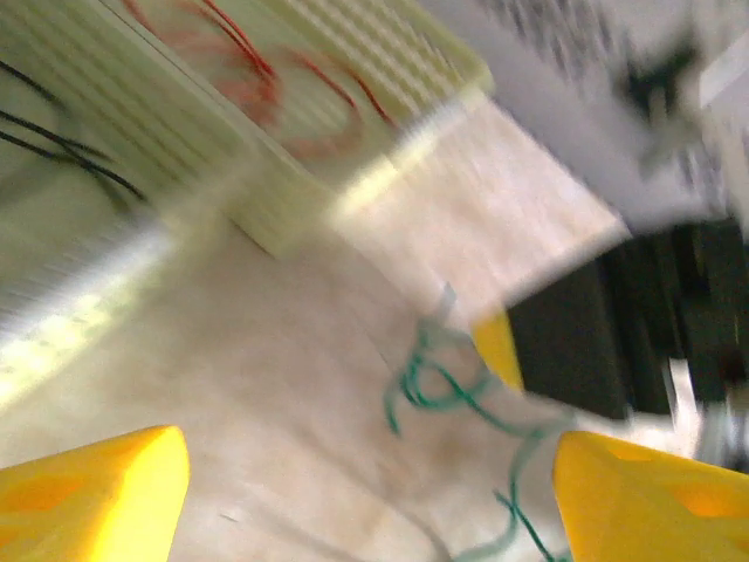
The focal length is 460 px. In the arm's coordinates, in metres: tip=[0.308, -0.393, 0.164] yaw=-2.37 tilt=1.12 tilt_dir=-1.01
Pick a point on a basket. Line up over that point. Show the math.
Basket: at (423, 75)
Where the gripper would land: (237, 535)
Error right in the picture ≈ 0.077 m
Error up in the picture ≈ 0.316 m
Picture right, in the arm's axes = (cos(yaw), sin(yaw)) = (cos(-2.37), sin(-2.37)) = (-0.717, -0.697)
Picture up, in the arm's axes = (-sin(yaw), cos(yaw)) = (0.697, -0.717)
Move = error right × picture right + error up × picture up = 0.077 × (-0.717, -0.697) + 0.316 × (0.697, -0.717) = (0.165, -0.280) m
New position = tip + move = (0.308, -0.393) + (0.165, -0.280) = (0.473, -0.673) m
Distance to move = √(0.165² + (-0.280)²) = 0.325 m
Already lined up (within 0.02 m)? 0.325 ≥ 0.02, so no
